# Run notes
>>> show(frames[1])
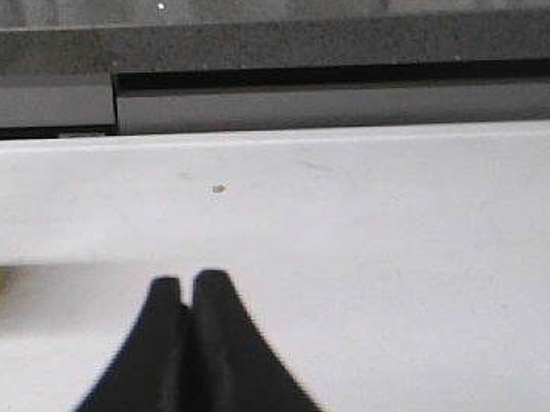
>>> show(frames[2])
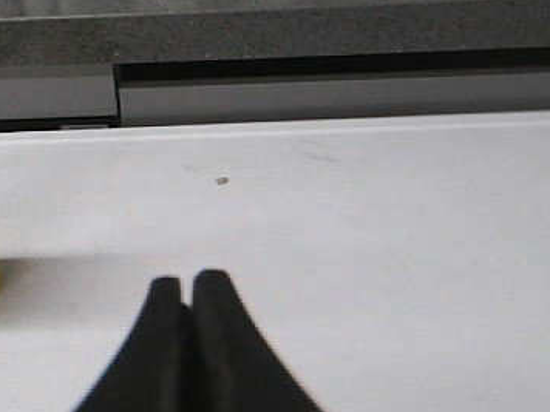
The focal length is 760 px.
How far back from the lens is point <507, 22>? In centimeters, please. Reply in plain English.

Measured from the camera, point <507, 22> is 56.3 centimeters away.

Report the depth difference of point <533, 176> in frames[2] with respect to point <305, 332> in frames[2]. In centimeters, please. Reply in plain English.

Along the optical axis, point <533, 176> in frames[2] lies beyond point <305, 332> in frames[2] by 13.0 centimeters.

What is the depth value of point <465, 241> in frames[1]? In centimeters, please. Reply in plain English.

Point <465, 241> in frames[1] is at a depth of 47.2 centimeters.

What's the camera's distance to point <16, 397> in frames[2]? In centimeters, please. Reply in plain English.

Measured from the camera, point <16, 397> in frames[2] is 35.0 centimeters away.

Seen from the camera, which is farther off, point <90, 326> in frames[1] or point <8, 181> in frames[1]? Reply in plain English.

Comparing point <90, 326> in frames[1] with point <8, 181> in frames[1], the object at greater depth is point <8, 181> in frames[1].

